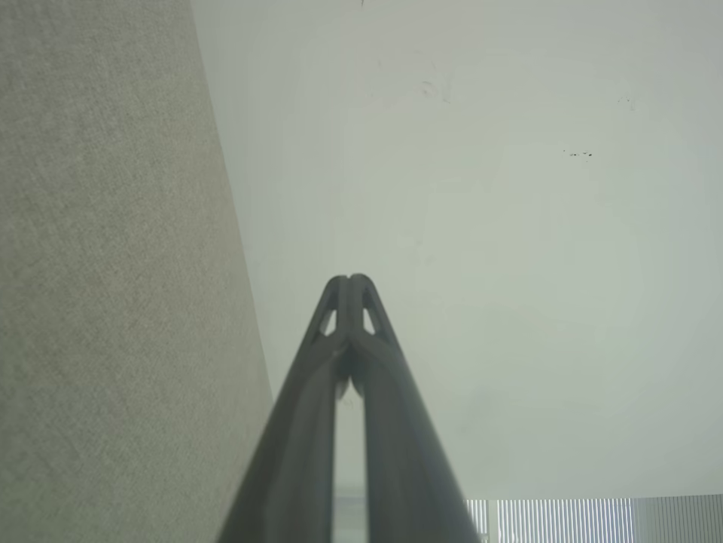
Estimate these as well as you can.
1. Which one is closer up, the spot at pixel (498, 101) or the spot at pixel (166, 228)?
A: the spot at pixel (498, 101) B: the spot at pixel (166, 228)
B
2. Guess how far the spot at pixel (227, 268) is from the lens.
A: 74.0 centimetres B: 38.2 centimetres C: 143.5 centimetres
B
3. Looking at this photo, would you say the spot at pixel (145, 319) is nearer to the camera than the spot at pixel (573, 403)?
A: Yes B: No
A
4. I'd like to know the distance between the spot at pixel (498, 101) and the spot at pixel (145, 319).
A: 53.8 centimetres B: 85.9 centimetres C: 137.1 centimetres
A
